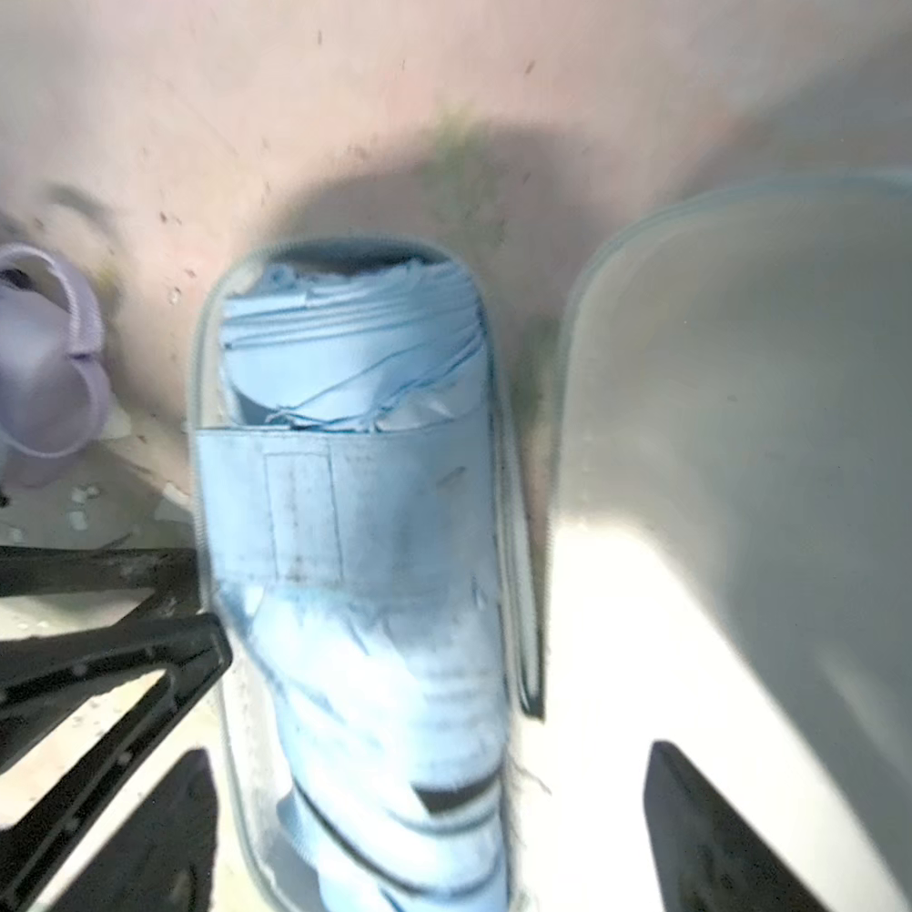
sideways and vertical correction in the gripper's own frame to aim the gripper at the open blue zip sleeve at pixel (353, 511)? 1.2 centimeters left, then 2.1 centimeters up
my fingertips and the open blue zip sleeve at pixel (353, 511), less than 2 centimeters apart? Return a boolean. false
